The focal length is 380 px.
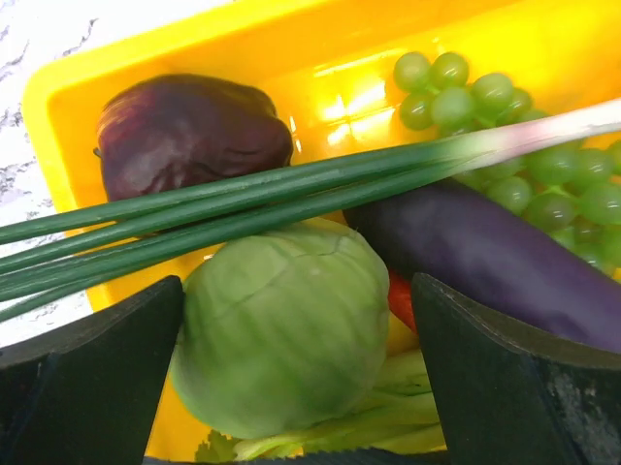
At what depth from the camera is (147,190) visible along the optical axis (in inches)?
5.68

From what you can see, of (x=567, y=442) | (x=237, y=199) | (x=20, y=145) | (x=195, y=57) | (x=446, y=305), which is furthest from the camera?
(x=20, y=145)

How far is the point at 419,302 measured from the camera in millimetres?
140

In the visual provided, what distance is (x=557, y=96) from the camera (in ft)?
0.64

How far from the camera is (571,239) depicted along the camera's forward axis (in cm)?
17.3

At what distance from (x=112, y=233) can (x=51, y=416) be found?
7.1 centimetres

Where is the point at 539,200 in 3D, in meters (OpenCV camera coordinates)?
(0.102, -0.016, 0.170)

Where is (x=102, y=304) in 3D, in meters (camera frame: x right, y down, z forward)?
(-0.091, 0.030, 0.162)

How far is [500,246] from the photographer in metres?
0.15

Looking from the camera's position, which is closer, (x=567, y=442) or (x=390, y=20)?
(x=567, y=442)

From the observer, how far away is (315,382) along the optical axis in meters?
0.12

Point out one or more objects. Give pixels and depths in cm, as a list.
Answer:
- dark purple vegetable (189,137): 14.5 cm
- yellow tray (291,44): 16.8 cm
- cabbage (281,329): 12.2 cm

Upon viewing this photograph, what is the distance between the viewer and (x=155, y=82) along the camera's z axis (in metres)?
0.15

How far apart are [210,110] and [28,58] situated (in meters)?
0.14

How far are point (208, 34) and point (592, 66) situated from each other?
0.19m

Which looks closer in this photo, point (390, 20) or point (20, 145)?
point (390, 20)

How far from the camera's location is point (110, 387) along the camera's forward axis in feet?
0.31

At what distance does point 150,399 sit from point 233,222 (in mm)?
64
